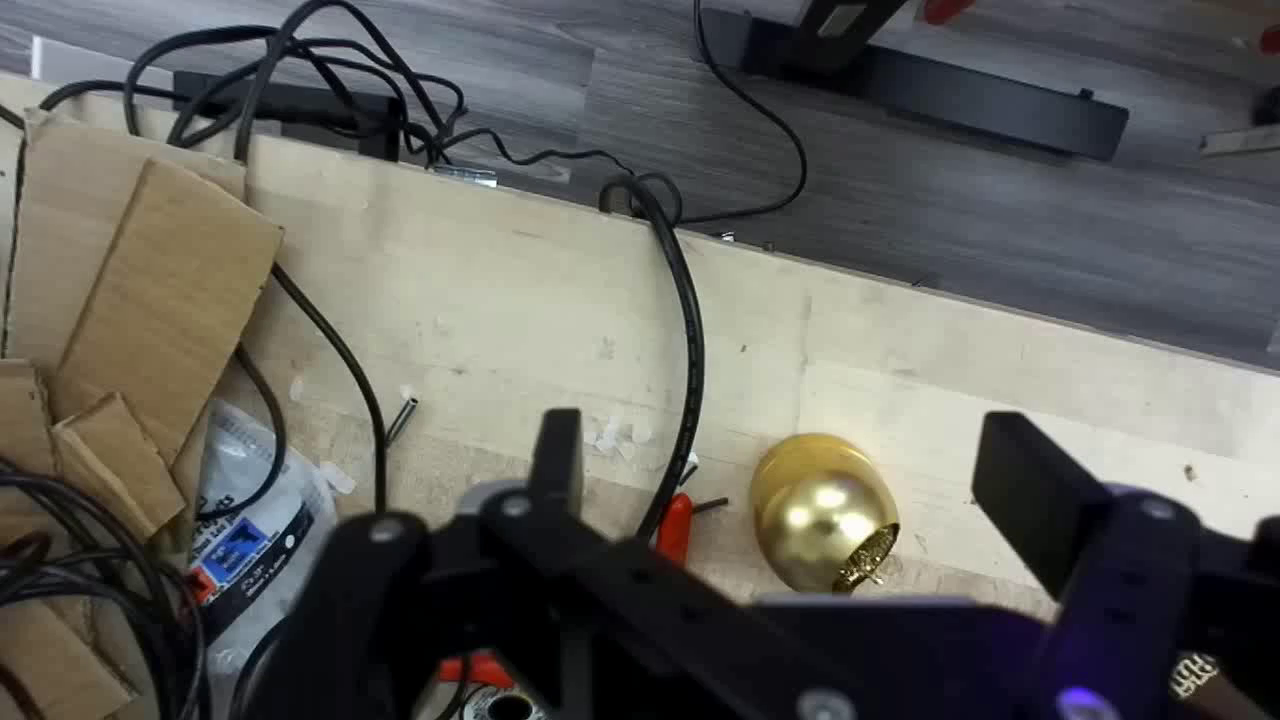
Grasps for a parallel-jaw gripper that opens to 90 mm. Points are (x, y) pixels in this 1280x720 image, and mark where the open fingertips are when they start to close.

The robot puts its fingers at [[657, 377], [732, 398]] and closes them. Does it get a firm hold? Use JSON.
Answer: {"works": true}

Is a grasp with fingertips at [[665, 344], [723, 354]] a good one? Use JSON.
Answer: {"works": true}

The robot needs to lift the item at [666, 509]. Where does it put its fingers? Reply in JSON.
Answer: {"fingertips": [[665, 386], [722, 390]]}

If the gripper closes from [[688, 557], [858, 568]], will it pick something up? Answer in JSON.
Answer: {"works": false, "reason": "slips"}

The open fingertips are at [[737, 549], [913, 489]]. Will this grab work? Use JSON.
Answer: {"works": true}

